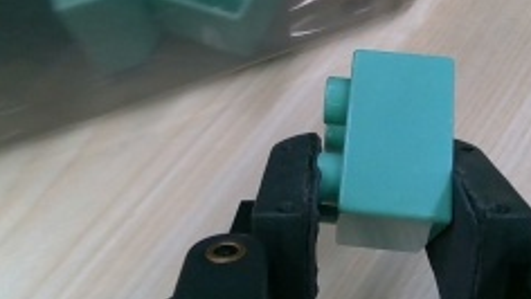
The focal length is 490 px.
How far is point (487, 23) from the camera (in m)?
0.174
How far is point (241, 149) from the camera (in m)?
0.154
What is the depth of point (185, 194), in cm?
14.7
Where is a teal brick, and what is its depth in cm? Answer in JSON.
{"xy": [385, 162], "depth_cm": 8.9}
